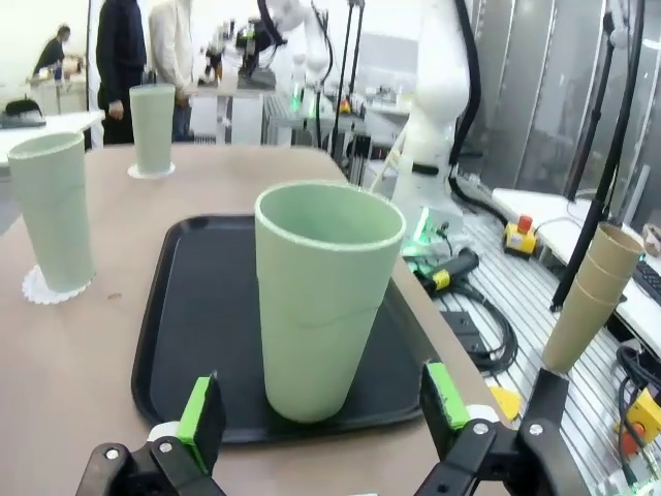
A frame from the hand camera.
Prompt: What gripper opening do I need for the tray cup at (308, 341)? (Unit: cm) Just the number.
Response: 7.3

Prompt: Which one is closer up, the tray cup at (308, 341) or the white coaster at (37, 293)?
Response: tray cup

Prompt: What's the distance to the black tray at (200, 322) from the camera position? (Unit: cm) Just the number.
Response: 34.9

